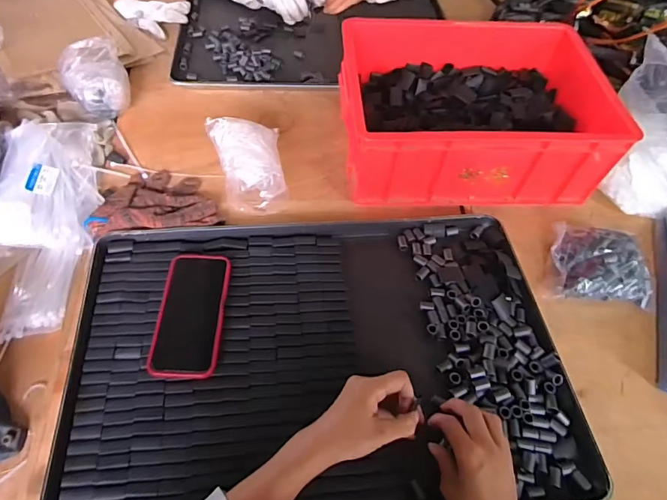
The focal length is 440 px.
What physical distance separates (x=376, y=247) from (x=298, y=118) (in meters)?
0.33

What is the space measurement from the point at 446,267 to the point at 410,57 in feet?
1.33

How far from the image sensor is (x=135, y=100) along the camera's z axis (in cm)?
79.9

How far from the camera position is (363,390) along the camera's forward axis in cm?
44.6

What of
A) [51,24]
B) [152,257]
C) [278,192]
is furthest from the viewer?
[51,24]

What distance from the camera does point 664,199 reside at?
732mm

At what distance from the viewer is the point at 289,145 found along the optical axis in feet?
2.54

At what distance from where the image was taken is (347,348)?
0.55 m

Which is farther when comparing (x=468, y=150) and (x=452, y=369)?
(x=468, y=150)

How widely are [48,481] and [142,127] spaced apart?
1.863 feet

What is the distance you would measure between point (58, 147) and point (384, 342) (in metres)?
0.61

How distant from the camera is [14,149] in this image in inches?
25.57

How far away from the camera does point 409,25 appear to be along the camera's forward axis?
2.520ft

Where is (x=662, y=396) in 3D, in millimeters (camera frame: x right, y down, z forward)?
(416, 187, 563)

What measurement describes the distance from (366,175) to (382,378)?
31.5 cm

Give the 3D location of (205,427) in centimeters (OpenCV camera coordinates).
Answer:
(-14.5, 20.0, 48.2)

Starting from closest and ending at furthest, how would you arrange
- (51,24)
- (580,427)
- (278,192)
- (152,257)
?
(580,427), (152,257), (278,192), (51,24)

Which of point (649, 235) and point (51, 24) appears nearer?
point (649, 235)

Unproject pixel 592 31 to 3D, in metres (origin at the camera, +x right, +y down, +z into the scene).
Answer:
(0.548, -0.465, 0.955)

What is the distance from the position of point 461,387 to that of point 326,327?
0.18m

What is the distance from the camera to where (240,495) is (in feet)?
1.31

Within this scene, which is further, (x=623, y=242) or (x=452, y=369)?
(x=623, y=242)

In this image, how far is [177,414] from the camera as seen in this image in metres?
0.49
